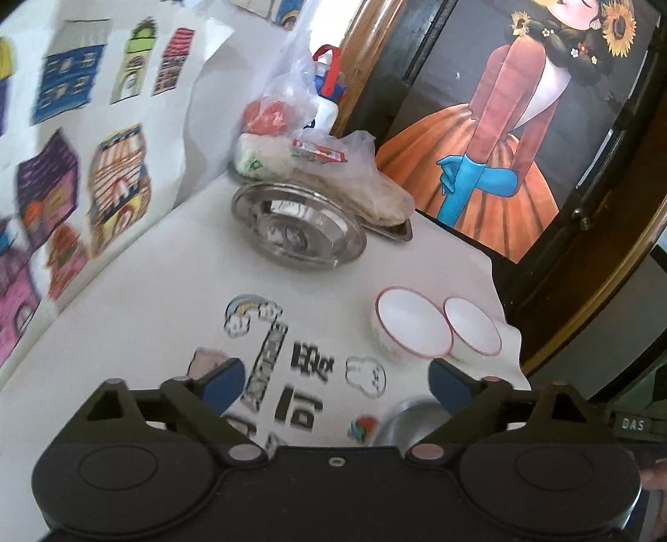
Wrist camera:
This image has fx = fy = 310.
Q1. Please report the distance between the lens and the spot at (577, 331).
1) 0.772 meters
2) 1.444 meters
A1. 1

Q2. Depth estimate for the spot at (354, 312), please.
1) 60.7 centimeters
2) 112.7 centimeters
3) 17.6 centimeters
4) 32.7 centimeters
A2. 4

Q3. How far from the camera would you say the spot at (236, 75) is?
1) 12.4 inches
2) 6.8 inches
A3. 1

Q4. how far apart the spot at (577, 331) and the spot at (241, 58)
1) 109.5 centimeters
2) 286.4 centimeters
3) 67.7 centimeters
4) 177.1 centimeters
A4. 1

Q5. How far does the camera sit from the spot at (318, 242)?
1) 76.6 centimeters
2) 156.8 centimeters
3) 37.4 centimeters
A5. 3

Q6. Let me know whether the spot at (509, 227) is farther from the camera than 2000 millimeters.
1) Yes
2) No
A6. 2

